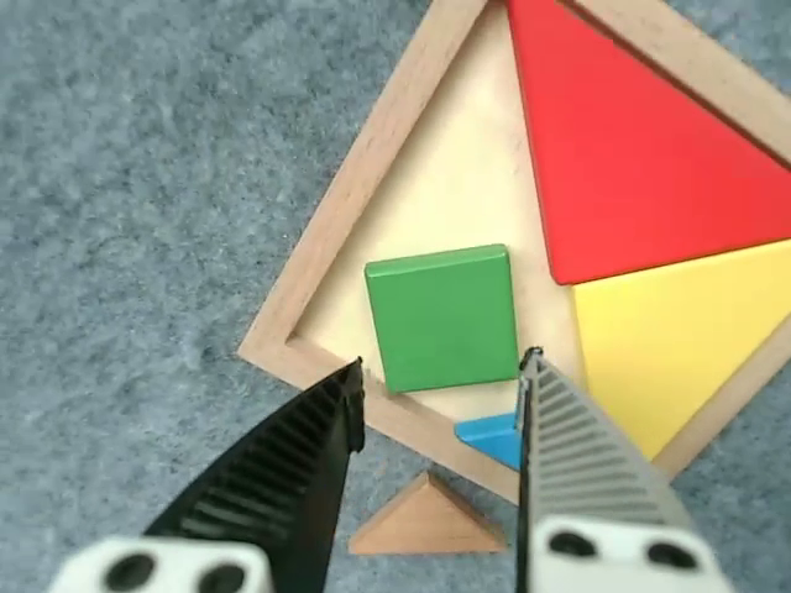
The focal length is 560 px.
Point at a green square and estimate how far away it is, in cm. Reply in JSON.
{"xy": [444, 315], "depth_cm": 13.8}
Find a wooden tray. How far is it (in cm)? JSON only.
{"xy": [331, 222], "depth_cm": 13.5}
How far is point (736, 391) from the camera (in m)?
0.146
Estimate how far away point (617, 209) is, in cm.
12.9
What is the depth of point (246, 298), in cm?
15.1
